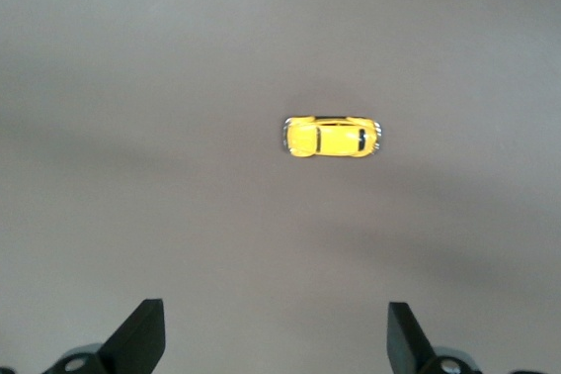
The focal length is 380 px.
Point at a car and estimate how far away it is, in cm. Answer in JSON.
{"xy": [354, 137], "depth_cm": 43.3}
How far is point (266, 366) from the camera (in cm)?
55.7
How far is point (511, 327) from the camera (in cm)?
52.2
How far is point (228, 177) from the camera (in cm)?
48.2
